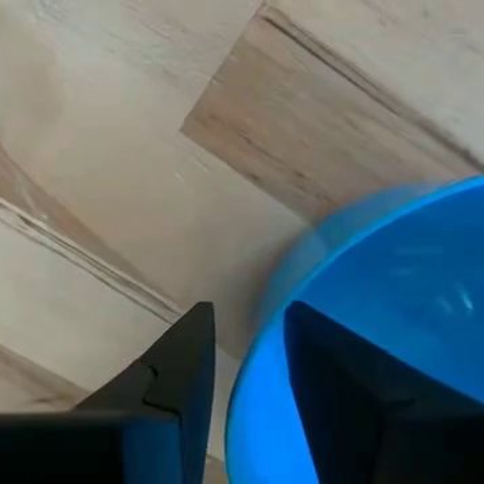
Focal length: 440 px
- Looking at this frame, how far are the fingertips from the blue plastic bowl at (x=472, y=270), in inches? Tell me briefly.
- Estimated at 2.8 inches.
